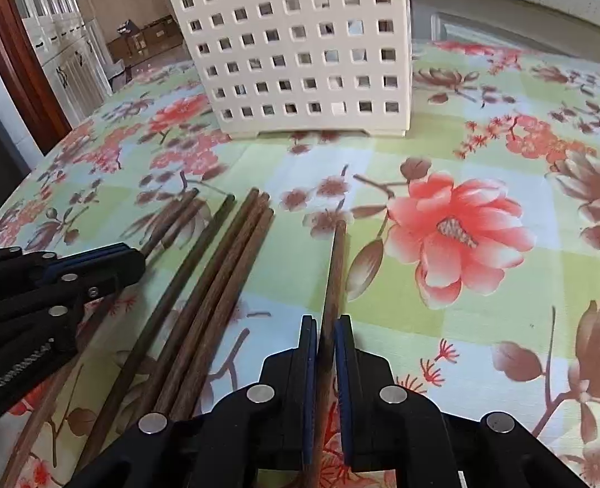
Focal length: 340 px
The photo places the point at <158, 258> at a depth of 186 millimetres.
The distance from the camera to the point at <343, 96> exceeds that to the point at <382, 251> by 43 millimetres.
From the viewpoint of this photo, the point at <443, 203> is 168 millimetres away.
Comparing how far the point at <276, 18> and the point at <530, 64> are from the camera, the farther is the point at <530, 64>.
